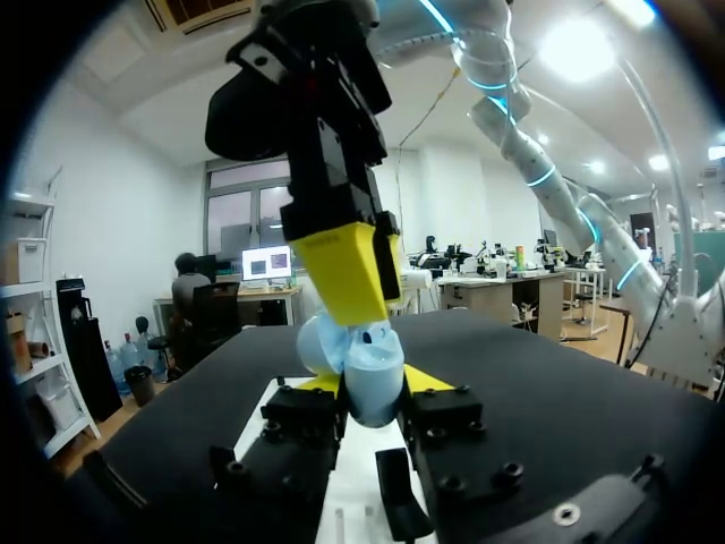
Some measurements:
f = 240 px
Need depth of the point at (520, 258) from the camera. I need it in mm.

1548 millimeters.

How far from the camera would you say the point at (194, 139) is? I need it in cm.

Roughly 178.1 centimeters.

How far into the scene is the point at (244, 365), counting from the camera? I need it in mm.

Its depth is about 361 millimeters.

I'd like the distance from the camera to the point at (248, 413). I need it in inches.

The point at (248, 413) sits about 8.7 inches away.

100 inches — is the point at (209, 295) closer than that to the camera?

yes

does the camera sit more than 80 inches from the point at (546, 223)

yes

